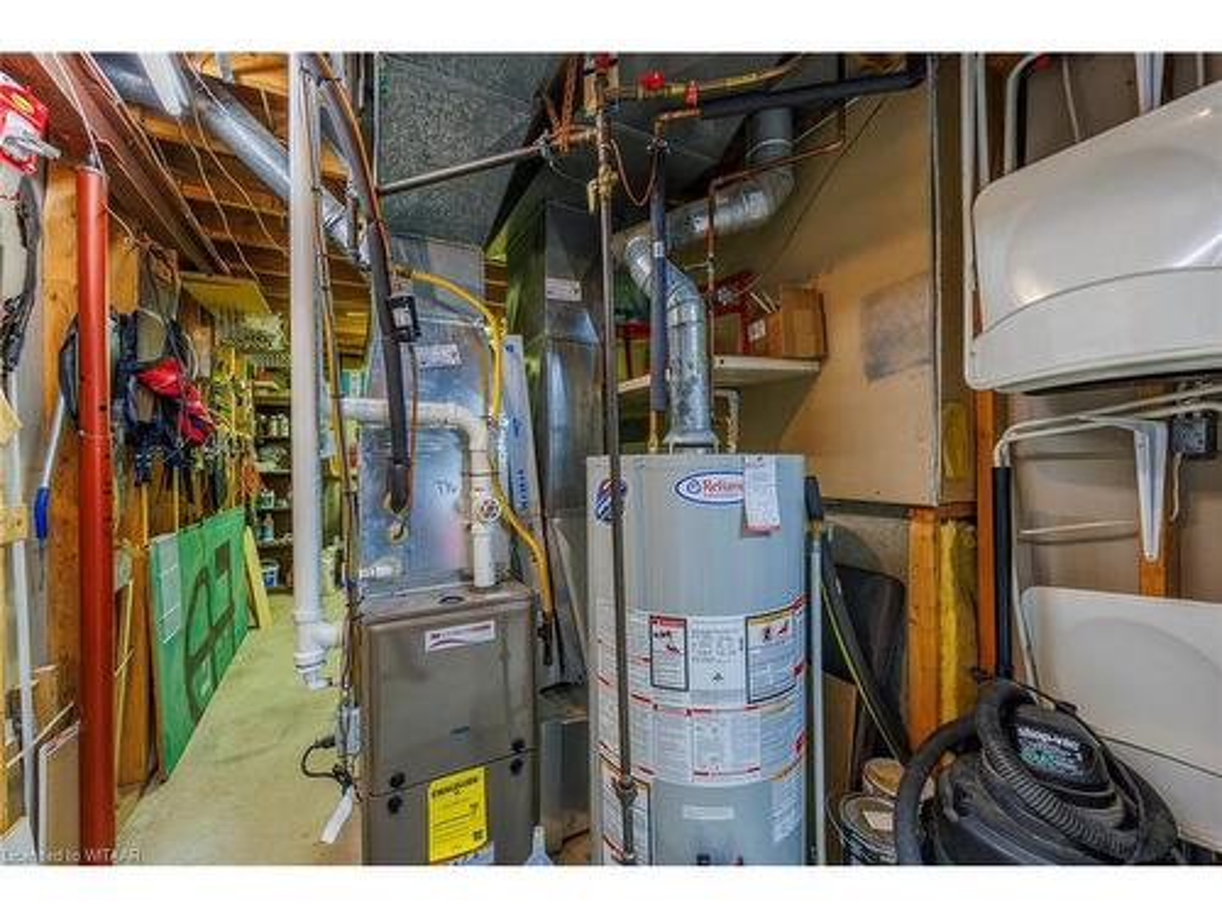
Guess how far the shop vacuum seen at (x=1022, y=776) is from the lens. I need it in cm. Looks like 109 cm.
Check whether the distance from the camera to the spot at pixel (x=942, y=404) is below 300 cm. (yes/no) yes
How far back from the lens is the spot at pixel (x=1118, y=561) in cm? I'd estimate 127 cm.
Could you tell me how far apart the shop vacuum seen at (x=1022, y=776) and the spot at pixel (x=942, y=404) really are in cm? I'd say 79 cm.
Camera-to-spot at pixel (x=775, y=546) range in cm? Roughly 131 cm from the viewpoint.
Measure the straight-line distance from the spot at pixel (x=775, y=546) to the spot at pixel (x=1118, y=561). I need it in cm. Around 68 cm.
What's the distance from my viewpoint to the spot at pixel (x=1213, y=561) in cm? That's 115 cm.
